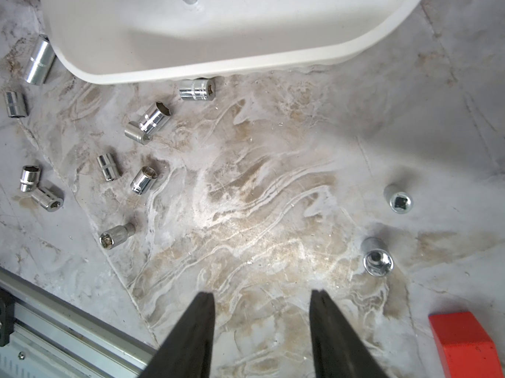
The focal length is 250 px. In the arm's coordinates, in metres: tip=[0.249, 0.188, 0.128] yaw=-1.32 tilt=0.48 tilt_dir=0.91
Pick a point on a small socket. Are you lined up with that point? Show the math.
Small socket: at (30, 171)
Spot straight below the gripper: (307, 217)
Error right in the picture ≈ -0.300 m
Error up in the picture ≈ 0.025 m
Picture right, in the arm's axes = (cos(yaw), sin(yaw)) = (cos(-1.32), sin(-1.32)) = (0.248, -0.969)
Picture up, in the arm's axes = (-sin(yaw), cos(yaw)) = (0.969, 0.248)
Move = error right × picture right + error up × picture up = -0.300 × (0.248, -0.969) + 0.025 × (0.969, 0.248) = (-0.050, 0.297) m
New position = tip + move = (0.249, 0.188) + (-0.050, 0.297) = (0.199, 0.485) m
Distance to move = √((-0.050)² + 0.297²) = 0.301 m
Lined up (within 0.02 m)? 0.301 ≥ 0.02, so no
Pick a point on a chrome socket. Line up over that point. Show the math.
Chrome socket: at (114, 237)
Spot straight below the gripper: (307, 217)
Error right in the picture ≈ -0.173 m
Error up in the picture ≈ -0.027 m
Picture right, in the arm's axes = (cos(yaw), sin(yaw)) = (cos(-1.32), sin(-1.32)) = (0.248, -0.969)
Picture up, in the arm's axes = (-sin(yaw), cos(yaw)) = (0.969, 0.248)
Move = error right × picture right + error up × picture up = -0.173 × (0.248, -0.969) + (-0.027) × (0.969, 0.248) = (-0.069, 0.161) m
New position = tip + move = (0.249, 0.188) + (-0.069, 0.161) = (0.180, 0.349) m
Distance to move = √((-0.069)² + 0.161²) = 0.175 m
Lined up to begin with (within 0.02 m)? 0.175 ≥ 0.02, so no
